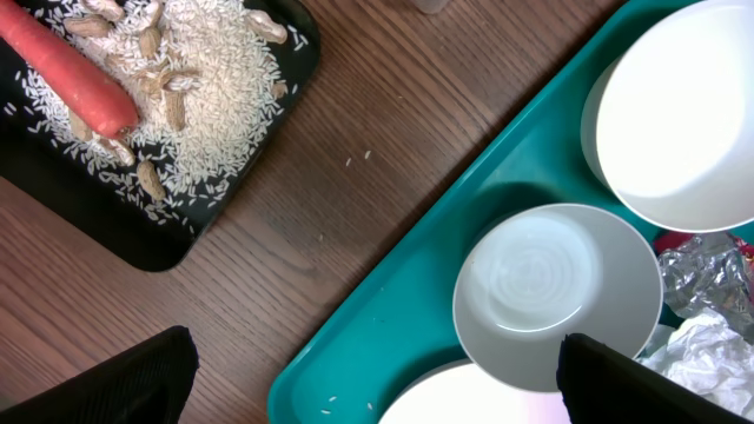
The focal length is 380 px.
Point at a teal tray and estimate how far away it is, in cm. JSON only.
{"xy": [385, 339], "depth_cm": 28.3}
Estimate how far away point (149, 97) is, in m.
0.242
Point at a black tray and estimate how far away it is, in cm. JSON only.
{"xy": [43, 171], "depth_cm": 26.0}
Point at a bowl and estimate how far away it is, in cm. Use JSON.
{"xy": [559, 277], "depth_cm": 26.2}
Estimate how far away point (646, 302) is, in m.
0.224
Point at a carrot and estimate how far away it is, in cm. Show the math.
Position in the image: (90, 92)
Opposite edges: (48, 82), (78, 52)
Size in pixels = sqrt((78 - 48)^2 + (82 - 52)^2) = 42 px
True size ≈ 2.5 cm
Distance from the camera = focal length * true size / size in pixels = 380 * 2.5 / 42 = 22.6 cm
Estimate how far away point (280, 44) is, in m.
0.238
